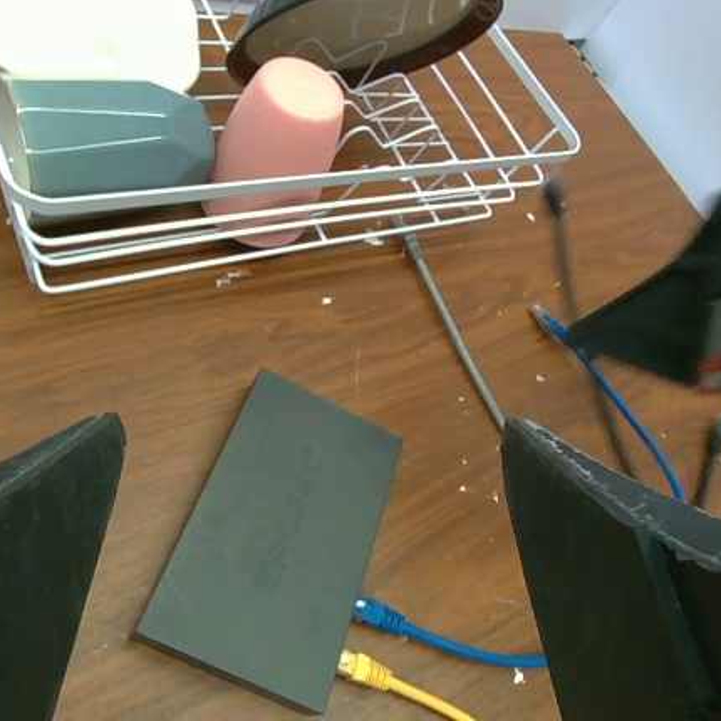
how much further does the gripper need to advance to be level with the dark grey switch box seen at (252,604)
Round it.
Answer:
Roughly 3 cm ahead of the tips.
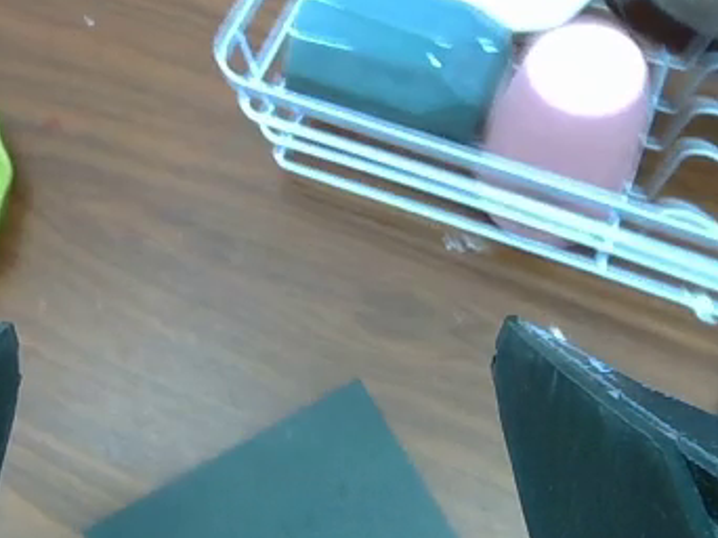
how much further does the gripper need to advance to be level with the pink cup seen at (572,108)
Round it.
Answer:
Roughly 19 cm ahead of the tips.
